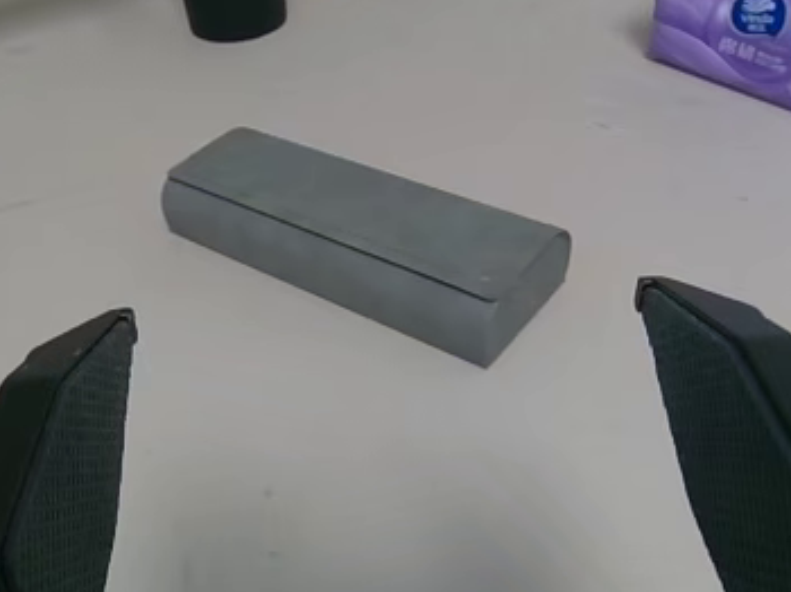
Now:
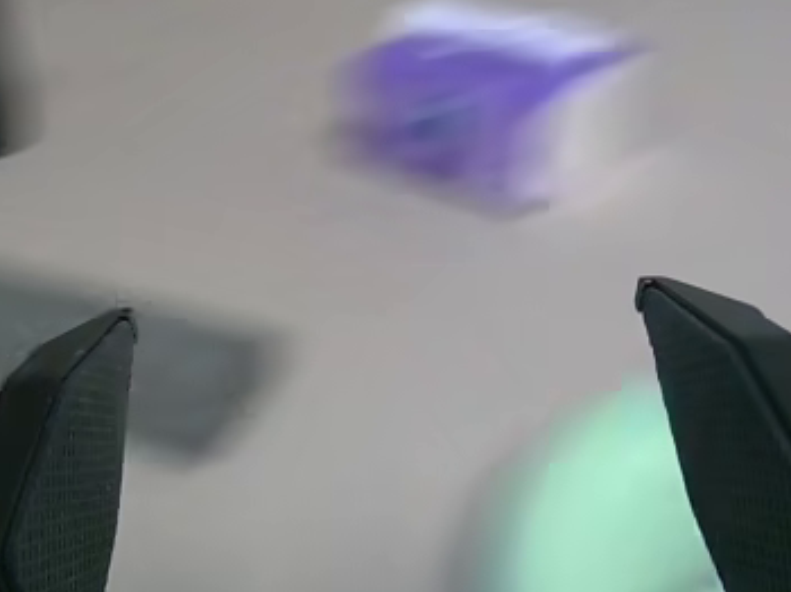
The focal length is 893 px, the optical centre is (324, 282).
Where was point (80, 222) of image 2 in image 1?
[346, 106]
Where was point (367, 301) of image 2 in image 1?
[661, 213]
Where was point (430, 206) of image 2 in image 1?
[735, 118]
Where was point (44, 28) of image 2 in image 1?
out of view
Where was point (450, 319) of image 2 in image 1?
[761, 242]
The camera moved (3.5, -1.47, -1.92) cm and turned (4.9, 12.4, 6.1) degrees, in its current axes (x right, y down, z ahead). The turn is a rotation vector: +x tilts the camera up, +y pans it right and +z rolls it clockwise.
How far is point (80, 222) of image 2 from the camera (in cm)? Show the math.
Match in image 1: (346, 106)
Lens distortion: small
Without the rotation = (346, 106) rotated by (-4.9, -12.4, -6.1) degrees = (137, 191)
Shift in x = 137 − 80 = 57 px
Pixels from centre = 137 − 324 = -187 px
Depth = (focal length × move right − pixels from centre × move ahead) ÷ shift = (893 × 3.5 − (-187) × (-1.92)) ÷ 57 = (3125.5 − 359.04) ÷ 57 = 2766.46 ÷ 57 = 48.5 cm
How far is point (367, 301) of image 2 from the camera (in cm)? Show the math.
Match in image 1: (661, 213)
Lens distortion: small
Without the rotation = (661, 213) rotated by (-4.9, -12.4, -6.1) degrees = (449, 268)
Shift in x = 449 − 367 = 82 px
Pixels from centre = 449 − 324 = 125 px
Depth = (focal length × move right − pixels from centre × move ahead) ÷ shift = (893 × 3.5 − 125 × (-1.92)) ÷ 82 = (3125.5 − (-240)) ÷ 82 = 3365.5 ÷ 82 = 41.0 cm
